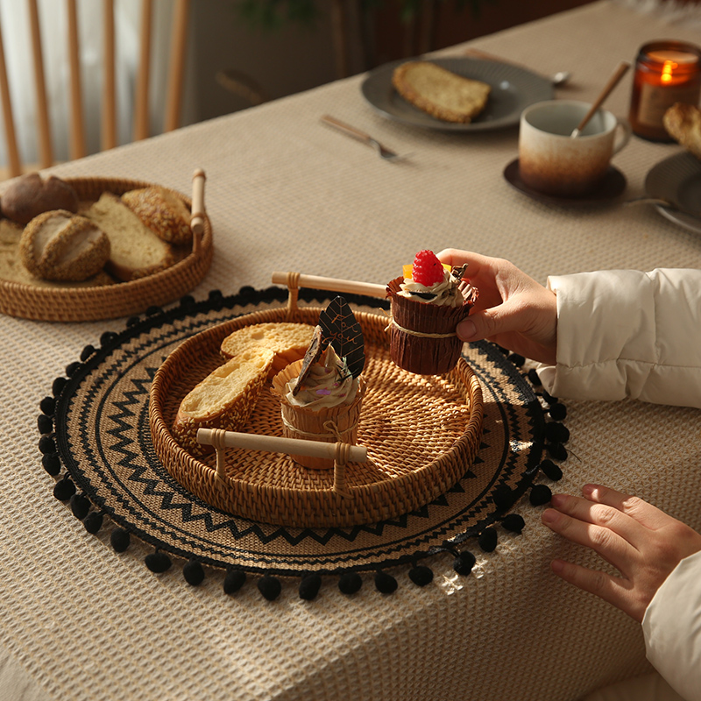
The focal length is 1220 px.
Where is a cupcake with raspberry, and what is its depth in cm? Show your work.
Location: (428, 315)
Edge pixels: (421, 374), (435, 254)
Size in pixels = √((435 - 421)² + (374 - 254)²) = 121 px
Real size ≈ 9.2 cm
Distance from the camera = focal length × real size / size in pixels = 1220 × 9.2 / 121 = 92.8 cm
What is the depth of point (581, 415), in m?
1.001
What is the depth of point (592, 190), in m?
1.326
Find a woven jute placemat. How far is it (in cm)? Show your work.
Location: (233, 542)
Edge pixels: (40, 442), (548, 494)
Size in pixels = √((548 - 40)² + (494 - 442)²) = 511 px
Real size ≈ 38.4 cm
Distance from the camera = focal length × real size / size in pixels = 1220 × 38.4 / 511 = 91.7 cm
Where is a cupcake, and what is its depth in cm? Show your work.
Location: (325, 385)
Edge pixels: (306, 465), (343, 299)
Size in pixels = √((343 - 306)² + (465 - 299)²) = 170 px
Real size ≈ 12.5 cm
Distance from the camera = focal length × real size / size in pixels = 1220 × 12.5 / 170 = 89.7 cm
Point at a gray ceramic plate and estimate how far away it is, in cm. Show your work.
Location: (487, 72)
Edge pixels: (364, 96), (554, 91)
Size in pixels = √((554 - 364)² + (96 - 91)²) = 190 px
Real size ≈ 23.7 cm
Distance from the camera = focal length × real size / size in pixels = 1220 × 23.7 / 190 = 152.2 cm
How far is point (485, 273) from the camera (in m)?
1.045
